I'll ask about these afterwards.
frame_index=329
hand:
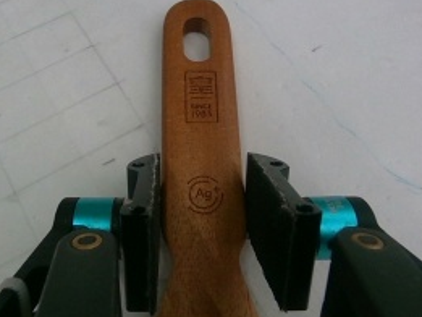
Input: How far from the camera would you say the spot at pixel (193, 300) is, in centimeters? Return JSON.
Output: {"estimate_cm": 8.0}
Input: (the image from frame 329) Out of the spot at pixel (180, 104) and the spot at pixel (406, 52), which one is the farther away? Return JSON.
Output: {"estimate": "spot at pixel (406, 52)"}
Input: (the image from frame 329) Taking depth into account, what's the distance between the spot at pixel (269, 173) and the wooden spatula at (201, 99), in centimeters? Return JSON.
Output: {"estimate_cm": 3.4}
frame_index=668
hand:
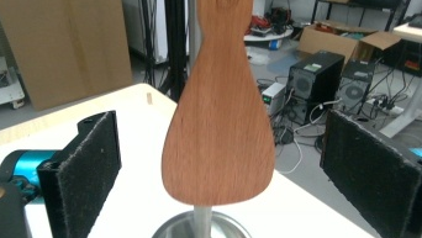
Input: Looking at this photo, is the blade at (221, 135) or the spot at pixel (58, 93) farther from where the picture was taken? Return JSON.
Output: {"estimate": "spot at pixel (58, 93)"}
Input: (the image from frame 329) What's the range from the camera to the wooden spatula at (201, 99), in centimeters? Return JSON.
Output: {"estimate_cm": 10.4}
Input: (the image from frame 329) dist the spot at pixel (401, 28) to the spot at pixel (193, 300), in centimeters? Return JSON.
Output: {"estimate_cm": 13.1}
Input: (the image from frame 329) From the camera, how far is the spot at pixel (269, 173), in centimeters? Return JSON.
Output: {"estimate_cm": 8.2}
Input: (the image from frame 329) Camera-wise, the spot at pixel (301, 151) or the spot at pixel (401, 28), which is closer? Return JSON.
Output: {"estimate": "spot at pixel (301, 151)"}
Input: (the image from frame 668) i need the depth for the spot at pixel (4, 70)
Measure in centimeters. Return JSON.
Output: {"estimate_cm": 188.6}
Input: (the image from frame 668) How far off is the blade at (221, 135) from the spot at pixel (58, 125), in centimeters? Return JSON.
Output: {"estimate_cm": 54.0}
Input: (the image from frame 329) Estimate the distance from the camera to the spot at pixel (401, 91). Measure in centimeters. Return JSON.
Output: {"estimate_cm": 13.5}
